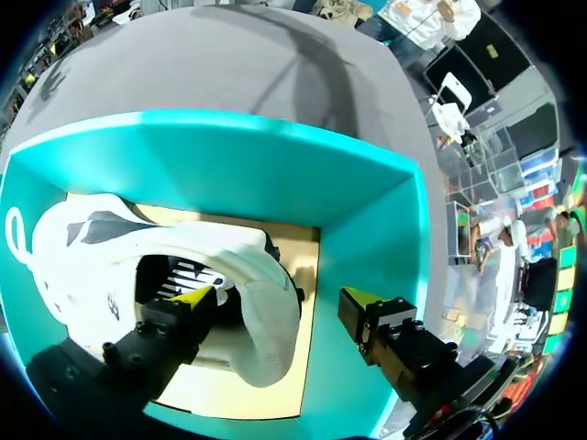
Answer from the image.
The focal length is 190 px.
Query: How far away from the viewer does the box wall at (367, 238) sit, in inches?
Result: 5.0 in.
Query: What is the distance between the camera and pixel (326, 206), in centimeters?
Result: Pixel (326, 206) sits about 14.4 cm away.
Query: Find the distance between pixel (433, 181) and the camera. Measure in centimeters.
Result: That's 28.9 cm.
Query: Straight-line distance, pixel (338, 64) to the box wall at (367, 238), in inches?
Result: That's roughly 14.3 in.
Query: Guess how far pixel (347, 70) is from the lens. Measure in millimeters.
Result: Maybe 288 mm.
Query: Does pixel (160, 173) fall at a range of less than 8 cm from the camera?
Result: no
